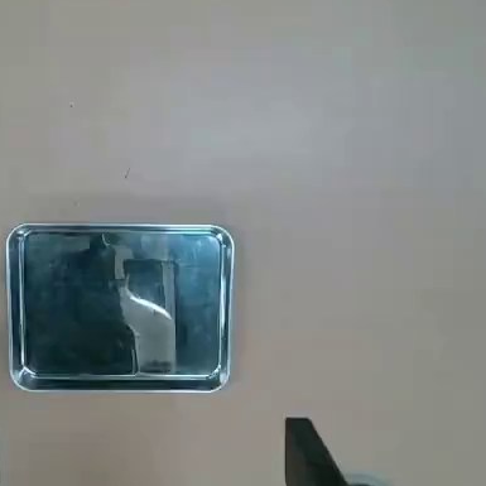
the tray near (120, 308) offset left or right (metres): 0.055 to the left
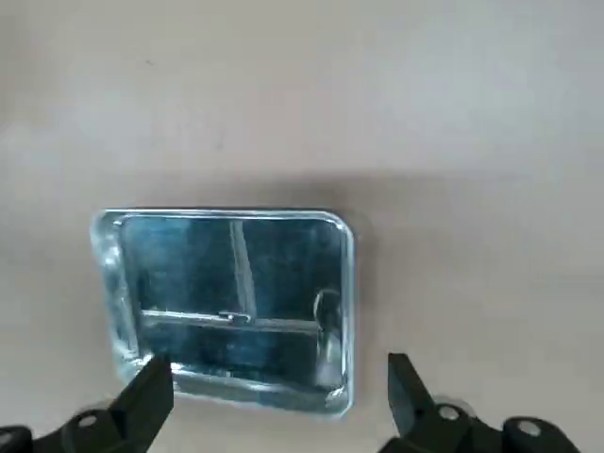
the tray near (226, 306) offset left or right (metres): 0.072 to the left
